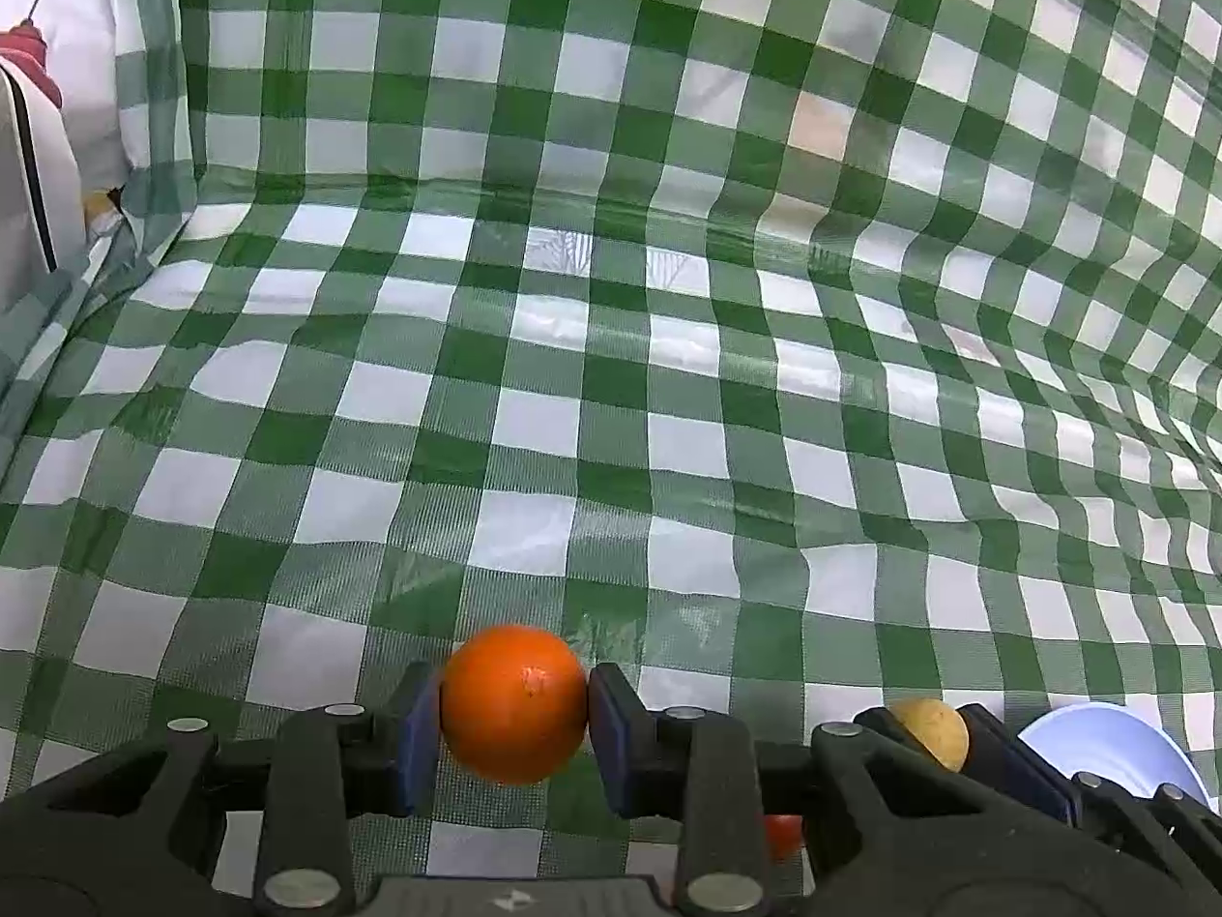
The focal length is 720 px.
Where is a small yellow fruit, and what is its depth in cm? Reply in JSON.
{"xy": [932, 722], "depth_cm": 14.8}
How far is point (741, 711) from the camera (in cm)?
21.8
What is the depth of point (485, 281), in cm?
31.4
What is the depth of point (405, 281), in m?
0.31
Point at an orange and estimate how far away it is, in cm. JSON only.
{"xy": [513, 691], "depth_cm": 13.6}
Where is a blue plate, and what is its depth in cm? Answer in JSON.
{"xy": [1104, 739], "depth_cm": 20.0}
